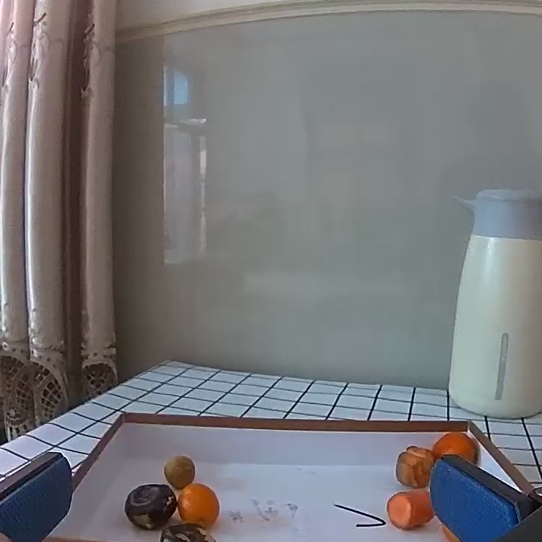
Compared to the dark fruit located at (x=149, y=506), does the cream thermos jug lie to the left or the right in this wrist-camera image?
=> Right.
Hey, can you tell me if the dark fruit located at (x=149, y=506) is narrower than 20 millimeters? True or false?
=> False.
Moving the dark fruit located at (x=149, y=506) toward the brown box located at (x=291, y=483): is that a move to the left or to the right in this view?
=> Right.
